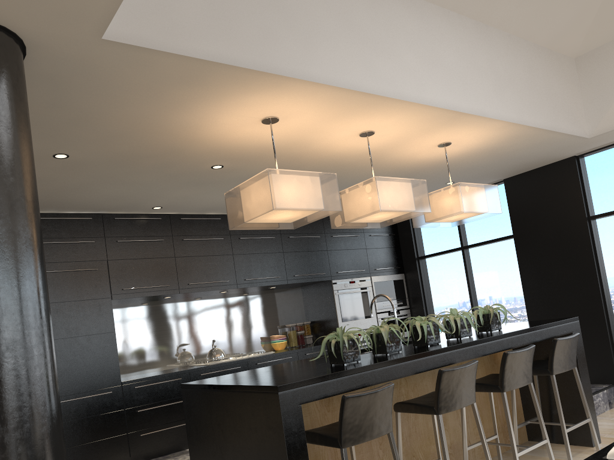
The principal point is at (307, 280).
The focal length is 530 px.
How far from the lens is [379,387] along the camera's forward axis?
2.87 m

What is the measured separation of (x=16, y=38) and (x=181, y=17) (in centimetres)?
77

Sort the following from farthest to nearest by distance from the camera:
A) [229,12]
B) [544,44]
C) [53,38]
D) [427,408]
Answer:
[544,44]
[427,408]
[229,12]
[53,38]

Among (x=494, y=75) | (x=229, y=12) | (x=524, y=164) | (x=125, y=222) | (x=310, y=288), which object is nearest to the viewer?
(x=229, y=12)

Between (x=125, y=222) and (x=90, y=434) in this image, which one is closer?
(x=90, y=434)

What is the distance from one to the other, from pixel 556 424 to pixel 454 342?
4.40 feet

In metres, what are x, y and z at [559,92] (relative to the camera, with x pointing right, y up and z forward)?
(2.36, 1.76, 4.95)

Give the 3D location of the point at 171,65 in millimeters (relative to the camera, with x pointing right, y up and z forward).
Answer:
(-685, 1086, 2670)

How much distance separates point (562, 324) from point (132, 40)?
3765 mm

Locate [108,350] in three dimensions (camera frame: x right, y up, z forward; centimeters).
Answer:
(-194, -68, 517)

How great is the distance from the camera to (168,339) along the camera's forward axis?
20.5ft

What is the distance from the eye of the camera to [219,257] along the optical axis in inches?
238

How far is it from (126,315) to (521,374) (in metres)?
4.23

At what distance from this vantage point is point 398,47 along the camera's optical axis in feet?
11.8

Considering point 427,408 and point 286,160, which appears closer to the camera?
point 427,408

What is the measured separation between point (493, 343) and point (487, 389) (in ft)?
1.10

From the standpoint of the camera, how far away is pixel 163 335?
623cm

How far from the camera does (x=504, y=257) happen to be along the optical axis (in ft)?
21.9

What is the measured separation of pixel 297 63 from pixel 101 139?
140 cm

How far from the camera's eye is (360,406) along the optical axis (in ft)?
9.14

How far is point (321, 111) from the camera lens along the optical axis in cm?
355

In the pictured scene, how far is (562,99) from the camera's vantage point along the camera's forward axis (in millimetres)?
4966

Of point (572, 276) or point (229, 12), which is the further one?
point (572, 276)
